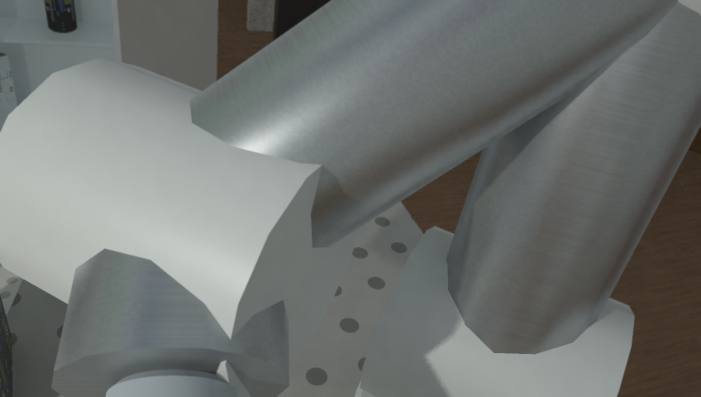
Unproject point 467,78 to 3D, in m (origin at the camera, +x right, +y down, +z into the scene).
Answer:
(0.039, -0.040, 0.193)

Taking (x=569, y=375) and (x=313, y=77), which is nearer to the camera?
(x=313, y=77)

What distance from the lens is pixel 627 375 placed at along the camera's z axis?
5.152 ft

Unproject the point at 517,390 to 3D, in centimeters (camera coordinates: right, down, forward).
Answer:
(7.9, 9.1, 27.6)

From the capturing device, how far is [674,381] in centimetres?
157.9

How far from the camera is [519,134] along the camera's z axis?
9.61 inches

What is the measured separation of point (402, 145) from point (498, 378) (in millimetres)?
141

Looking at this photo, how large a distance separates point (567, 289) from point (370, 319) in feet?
0.795

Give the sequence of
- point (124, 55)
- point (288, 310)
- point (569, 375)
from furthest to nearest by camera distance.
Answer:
point (124, 55), point (569, 375), point (288, 310)

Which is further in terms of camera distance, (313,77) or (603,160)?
(603,160)

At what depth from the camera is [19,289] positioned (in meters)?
0.449

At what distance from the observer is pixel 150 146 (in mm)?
202

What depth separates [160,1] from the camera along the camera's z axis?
1.306 m

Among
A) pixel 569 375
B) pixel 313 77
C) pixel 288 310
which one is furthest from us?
pixel 569 375

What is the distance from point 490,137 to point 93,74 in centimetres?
15.6

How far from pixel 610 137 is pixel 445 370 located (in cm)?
13.6

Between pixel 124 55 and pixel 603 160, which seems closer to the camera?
pixel 603 160

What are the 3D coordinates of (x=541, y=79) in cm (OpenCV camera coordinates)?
(6.6, -4.1, 20.0)

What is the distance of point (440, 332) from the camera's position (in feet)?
0.948

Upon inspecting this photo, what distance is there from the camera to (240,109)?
0.204 m

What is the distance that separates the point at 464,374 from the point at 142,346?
165 millimetres

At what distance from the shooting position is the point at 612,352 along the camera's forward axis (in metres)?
0.274

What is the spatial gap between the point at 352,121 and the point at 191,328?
84 millimetres
